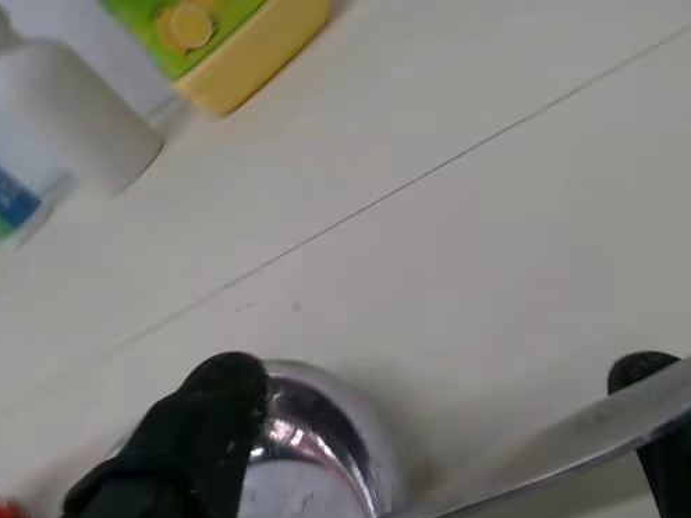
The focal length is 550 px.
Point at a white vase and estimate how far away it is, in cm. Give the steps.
Pixel: (46, 87)
Opposite edges: (35, 130), (91, 68)
Apparent size = √((91 - 35)² + (130 - 68)²) = 84 px
Actual size ≈ 6.7 cm
Depth = focal length · actual size / apparent size = 550 · 6.7 / 84 = 43.9 cm
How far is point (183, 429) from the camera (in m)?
0.075
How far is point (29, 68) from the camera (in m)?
0.414
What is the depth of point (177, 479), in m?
0.068
